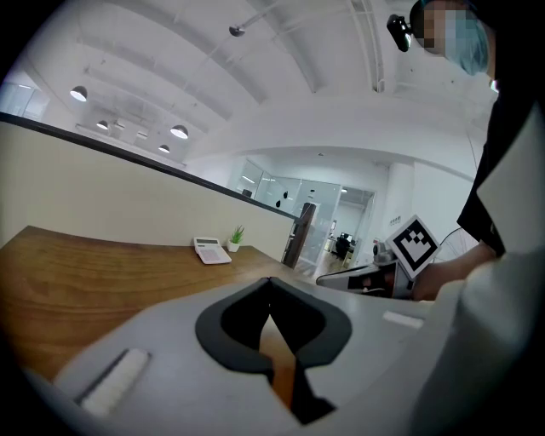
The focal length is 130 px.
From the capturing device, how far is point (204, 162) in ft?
13.000

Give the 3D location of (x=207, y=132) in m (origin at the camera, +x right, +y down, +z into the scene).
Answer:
(-2.249, -2.987, 3.791)

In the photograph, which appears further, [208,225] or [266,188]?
[266,188]

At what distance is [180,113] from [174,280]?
183.46 inches

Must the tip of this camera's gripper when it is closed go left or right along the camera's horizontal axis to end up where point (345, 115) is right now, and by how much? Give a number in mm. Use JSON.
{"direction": "right", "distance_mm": 1170}

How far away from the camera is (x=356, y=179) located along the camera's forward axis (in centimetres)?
299.6

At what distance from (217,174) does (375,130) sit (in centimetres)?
375.1

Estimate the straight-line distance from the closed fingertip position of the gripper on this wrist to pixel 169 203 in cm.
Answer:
46.1

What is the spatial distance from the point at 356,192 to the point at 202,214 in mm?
4031

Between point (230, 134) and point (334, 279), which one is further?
point (230, 134)

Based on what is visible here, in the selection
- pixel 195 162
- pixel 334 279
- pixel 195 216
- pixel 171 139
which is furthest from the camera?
pixel 195 162

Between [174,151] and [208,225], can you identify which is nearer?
[208,225]

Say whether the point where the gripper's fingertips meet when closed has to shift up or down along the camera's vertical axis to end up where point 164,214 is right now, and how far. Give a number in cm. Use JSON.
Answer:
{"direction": "up", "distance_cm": 6.3}

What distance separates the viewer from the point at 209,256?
0.435 metres

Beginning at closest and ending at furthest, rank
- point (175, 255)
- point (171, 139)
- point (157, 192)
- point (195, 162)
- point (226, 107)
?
point (157, 192)
point (175, 255)
point (226, 107)
point (171, 139)
point (195, 162)

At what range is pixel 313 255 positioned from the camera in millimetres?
3376

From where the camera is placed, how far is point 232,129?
3.209 meters

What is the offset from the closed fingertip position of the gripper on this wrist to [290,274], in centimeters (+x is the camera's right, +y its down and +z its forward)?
(8.2, 21.1, 44.4)

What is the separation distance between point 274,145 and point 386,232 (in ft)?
8.589

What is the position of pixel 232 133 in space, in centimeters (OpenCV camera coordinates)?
(-107.5, -235.8, 317.2)

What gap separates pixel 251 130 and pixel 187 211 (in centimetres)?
311.2

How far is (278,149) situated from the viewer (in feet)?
7.738

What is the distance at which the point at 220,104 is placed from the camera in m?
2.788

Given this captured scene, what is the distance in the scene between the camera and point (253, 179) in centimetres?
412.9

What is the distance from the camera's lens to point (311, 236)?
3.493 meters

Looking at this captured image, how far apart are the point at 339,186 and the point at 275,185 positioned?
209.1 cm

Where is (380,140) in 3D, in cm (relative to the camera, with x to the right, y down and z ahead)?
(144.3, -101.9, 124.5)
